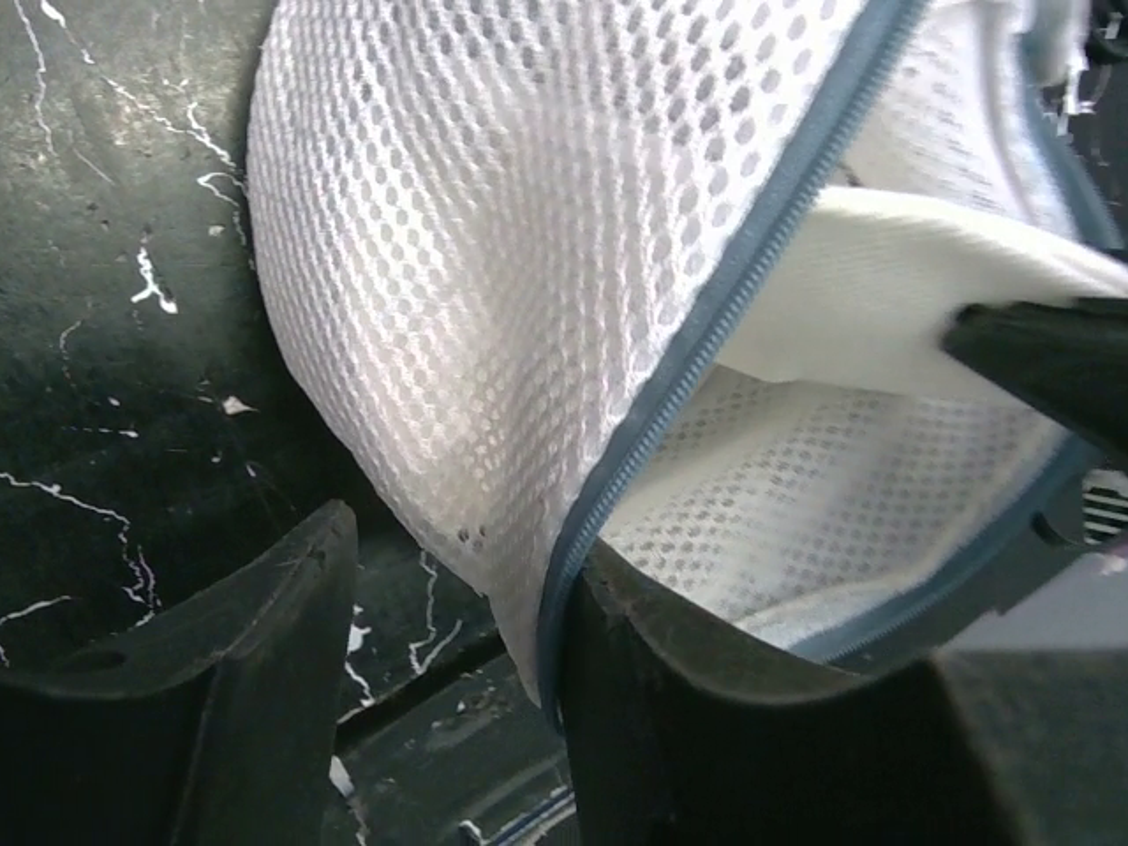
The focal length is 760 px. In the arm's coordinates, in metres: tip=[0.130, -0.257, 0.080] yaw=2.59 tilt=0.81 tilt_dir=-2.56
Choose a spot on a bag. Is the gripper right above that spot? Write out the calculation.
Bag: pixel (610, 325)
Going straight down, the gripper lands at: (446, 521)
Offset right in the image ≈ 0.003 m
Offset up in the image ≈ 0.039 m
Image right, in the arm's axes = (cos(yaw), sin(yaw)) = (cos(2.59), sin(2.59)) = (-0.852, 0.524)
Image up, in the arm's axes = (-sin(yaw), cos(yaw)) = (-0.524, -0.852)
Move = offset right * image right + offset up * image up = 0.003 * (-0.852, 0.524) + 0.039 * (-0.524, -0.852) = (-0.023, -0.032) m
Target = tip + move = (0.130, -0.257) + (-0.023, -0.032) = (0.107, -0.289) m
Length of the move = sqrt((-0.023)^2 + (-0.032)^2) = 0.039 m
Lined up (within 0.02 m)? 0.039 >= 0.02, so no
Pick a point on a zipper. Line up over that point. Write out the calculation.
Zipper: pixel (832, 133)
Going straight down, the gripper lands at: (446, 521)
Offset right in the image ≈ 0.020 m
Offset up in the image ≈ 0.061 m
Image right, in the arm's axes = (cos(yaw), sin(yaw)) = (cos(2.59), sin(2.59)) = (-0.852, 0.524)
Image up, in the arm's axes = (-sin(yaw), cos(yaw)) = (-0.524, -0.852)
Move = offset right * image right + offset up * image up = 0.020 * (-0.852, 0.524) + 0.061 * (-0.524, -0.852) = (-0.049, -0.041) m
Target = tip + move = (0.130, -0.257) + (-0.049, -0.041) = (0.081, -0.298) m
Length of the move = sqrt((-0.049)^2 + (-0.041)^2) = 0.064 m
Lined up before the move (within 0.02 m)? 0.064 >= 0.02, so no
